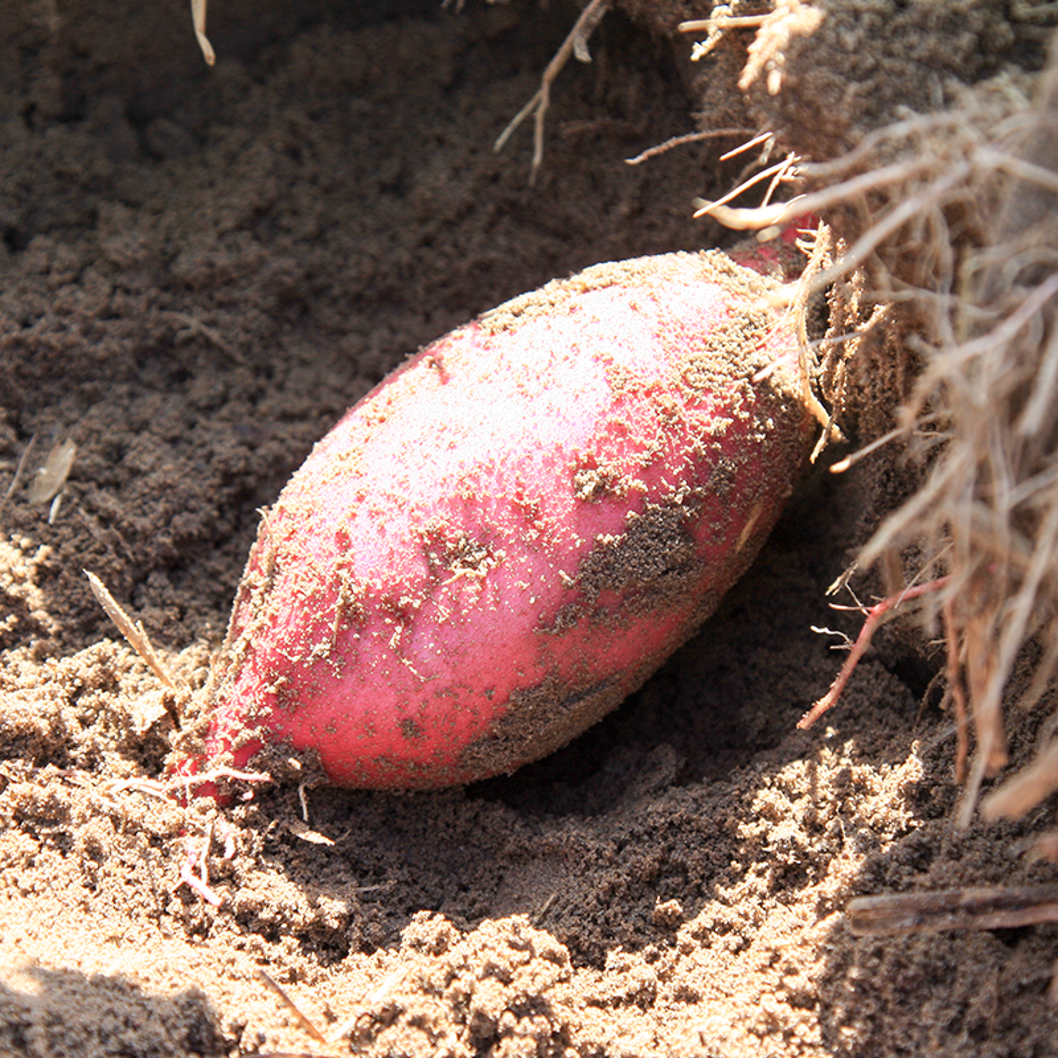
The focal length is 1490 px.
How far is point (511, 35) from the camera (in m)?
0.37
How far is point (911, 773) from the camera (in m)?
0.27
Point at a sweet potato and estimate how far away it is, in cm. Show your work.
Pixel: (515, 527)
Opposite edges: (181, 770), (779, 315)
Apparent size = √((779 - 181)² + (770 - 315)²) = 751 px
True size ≈ 14.0 cm
Distance = focal length · true size / apparent size = 1490 · 14.0 / 751 = 27.8 cm
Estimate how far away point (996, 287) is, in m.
0.22
